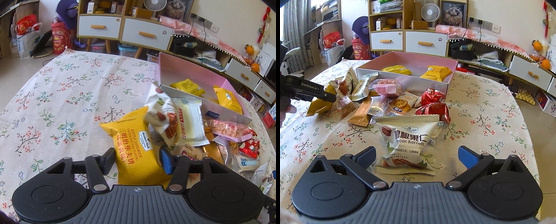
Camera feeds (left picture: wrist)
Query: how far is it the flowered tablecloth located at <69, 96> to the yellow waffle sandwich packet located at <131, 138>
No need to be exact. Tell me briefly.
Result: It comes to 17 cm.
Query: what's the real distance the spot at pixel <129, 30> to the spot at pixel <183, 32>
No need to be exact. Tell me briefly.
Result: My estimate is 41 cm.
Query: how far away is the yellow waffle sandwich packet located at <131, 138> from the camera in this shot
No need to be exact. Tell me briefly.
Result: Roughly 13 cm from the viewpoint.
Query: Judging from the image, how far is the spot at pixel <240, 161> from the spot at pixel <49, 100>? No need to be exact. Tell me briefly.
Result: Looks like 38 cm.
Query: what depth is the flowered tablecloth located at <69, 96> at
No need to be exact. Tell me briefly.
Result: It's 22 cm away.
Query: Could you estimate how far the spot at pixel <49, 100> is from the camera? No need to be exact. Tell me briefly.
Result: I'd say 21 cm.
